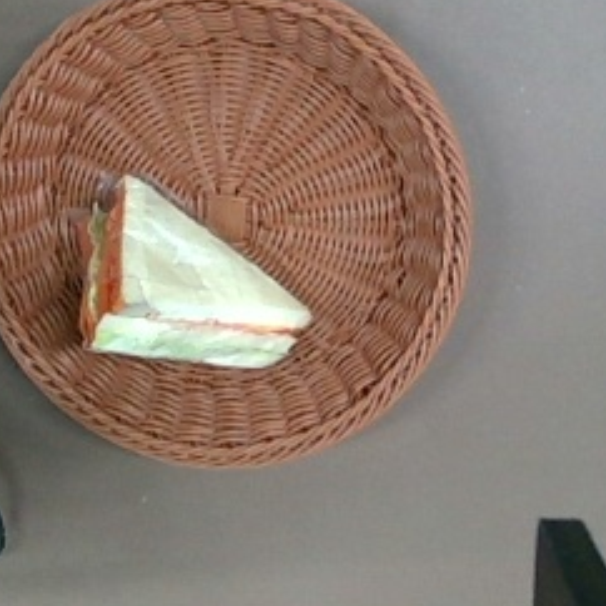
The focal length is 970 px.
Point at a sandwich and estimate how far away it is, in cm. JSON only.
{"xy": [179, 284], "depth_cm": 53.0}
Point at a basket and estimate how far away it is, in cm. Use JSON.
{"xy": [351, 98], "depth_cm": 59.3}
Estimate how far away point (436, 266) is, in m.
0.58
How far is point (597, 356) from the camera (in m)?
0.64
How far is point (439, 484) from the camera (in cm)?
65.2
